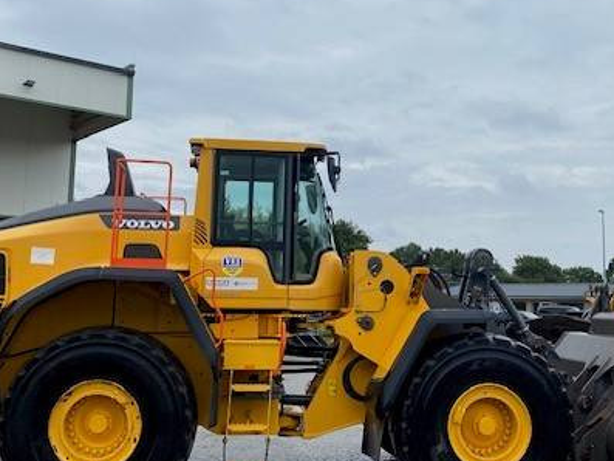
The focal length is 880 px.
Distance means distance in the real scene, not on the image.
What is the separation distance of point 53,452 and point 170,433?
839 millimetres

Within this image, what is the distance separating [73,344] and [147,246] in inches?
36.8

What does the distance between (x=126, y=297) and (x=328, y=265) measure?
5.32 feet

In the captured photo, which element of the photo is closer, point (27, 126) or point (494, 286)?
point (494, 286)

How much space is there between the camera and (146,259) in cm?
684

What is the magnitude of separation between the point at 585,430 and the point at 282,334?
101 inches

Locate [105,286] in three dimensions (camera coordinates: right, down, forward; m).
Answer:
(-1.54, 0.43, 6.86)

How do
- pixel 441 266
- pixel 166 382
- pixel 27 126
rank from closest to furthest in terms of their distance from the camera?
pixel 166 382 < pixel 441 266 < pixel 27 126

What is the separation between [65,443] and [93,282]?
3.82 feet

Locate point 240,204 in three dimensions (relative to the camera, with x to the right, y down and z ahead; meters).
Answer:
(-0.53, -0.20, 7.01)

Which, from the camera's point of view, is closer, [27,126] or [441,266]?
[441,266]

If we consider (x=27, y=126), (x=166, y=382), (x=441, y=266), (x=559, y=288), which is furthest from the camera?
(x=559, y=288)

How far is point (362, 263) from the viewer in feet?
22.9

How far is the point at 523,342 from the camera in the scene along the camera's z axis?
25.3ft

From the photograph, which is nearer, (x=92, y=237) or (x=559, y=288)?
(x=92, y=237)

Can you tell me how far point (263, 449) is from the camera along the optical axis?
921 cm

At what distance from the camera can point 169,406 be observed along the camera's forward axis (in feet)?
20.8

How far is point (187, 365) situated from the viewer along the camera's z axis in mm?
7066

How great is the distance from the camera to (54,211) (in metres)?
7.11

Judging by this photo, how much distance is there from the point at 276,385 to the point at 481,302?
1939mm

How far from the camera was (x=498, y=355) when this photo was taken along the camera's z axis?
6.63 meters

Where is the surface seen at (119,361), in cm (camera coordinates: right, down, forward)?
(-133, 93, 639)

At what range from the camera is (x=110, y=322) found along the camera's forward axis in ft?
22.7
